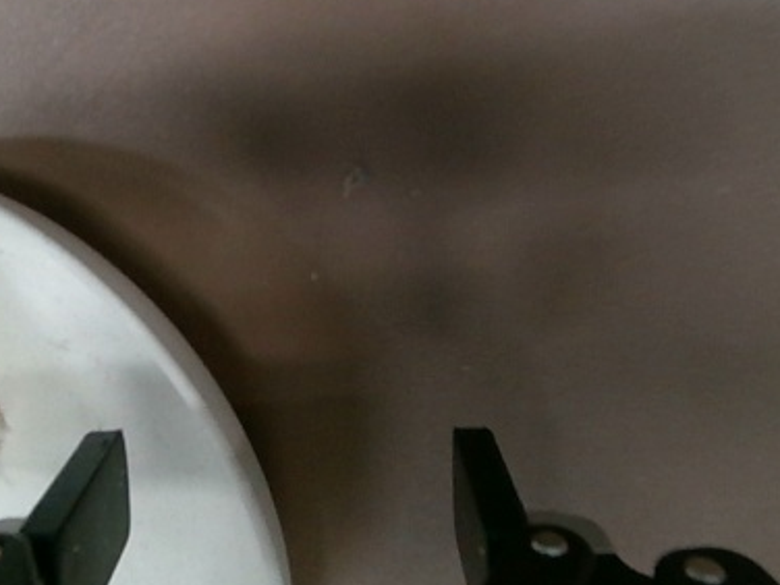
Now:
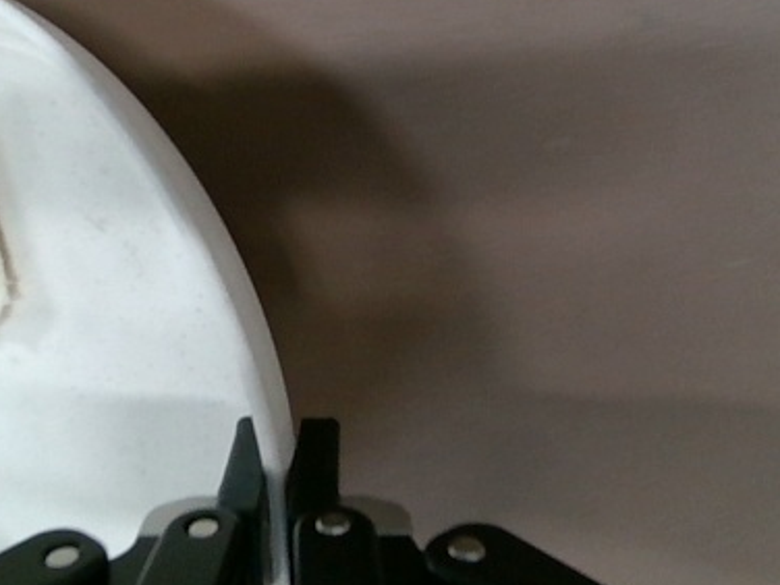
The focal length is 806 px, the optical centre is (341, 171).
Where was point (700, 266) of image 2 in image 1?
[435, 373]
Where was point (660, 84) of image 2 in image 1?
[377, 226]
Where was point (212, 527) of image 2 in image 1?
on the gripper
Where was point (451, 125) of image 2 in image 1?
[226, 267]
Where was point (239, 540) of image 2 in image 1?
on the gripper
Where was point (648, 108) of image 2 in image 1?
[372, 247]
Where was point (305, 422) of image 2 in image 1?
on the gripper
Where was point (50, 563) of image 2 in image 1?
on the gripper
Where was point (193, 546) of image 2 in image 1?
on the gripper
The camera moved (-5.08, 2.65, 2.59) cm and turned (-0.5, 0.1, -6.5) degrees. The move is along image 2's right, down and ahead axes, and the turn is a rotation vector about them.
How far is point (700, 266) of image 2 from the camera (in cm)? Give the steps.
In image 1: (435, 373)
Lens distortion: small
Without the rotation = (435, 373) rotated by (0.5, -0.1, 6.5) degrees = (410, 375)
Shift in x = 410 − 700 = -290 px
Pixels from centre = 410 − 341 = 69 px
Depth = (focal length × move right − pixels from centre × move ahead) ÷ shift = (806 × (-5.08) − 69 × 2.59) ÷ (-290) = (-4094.48 − 178.71) ÷ (-290) = -4273.19 ÷ (-290) = 14.7 cm
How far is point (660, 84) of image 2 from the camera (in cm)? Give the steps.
In image 1: (377, 226)
Lens distortion: small
Without the rotation = (377, 226) rotated by (0.5, -0.1, 6.5) degrees = (370, 223)
Shift in x = 370 − 660 = -290 px
Pixels from centre = 370 − 341 = 29 px
Depth = (focal length × move right − pixels from centre × move ahead) ÷ shift = (806 × (-5.08) − 29 × 2.59) ÷ (-290) = (-4094.48 − 75.11) ÷ (-290) = -4169.59 ÷ (-290) = 14.4 cm
